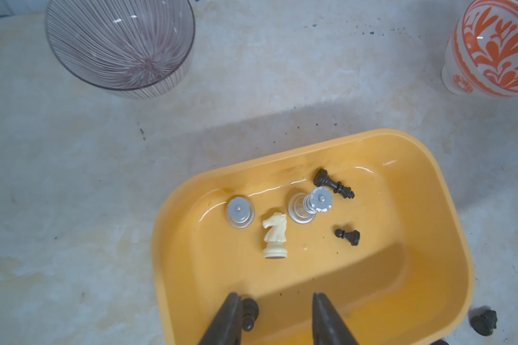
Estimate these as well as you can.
Q: Suppose a fan blew on the orange-and-white patterned bowl near (499, 45) from the side that faces the centre of the picture. Which way would it get pushed, left or right?
A: Right
Q: Does the left half of the photo contain less or more of the orange-and-white patterned bowl near (499, 45) than the right half?
A: Less
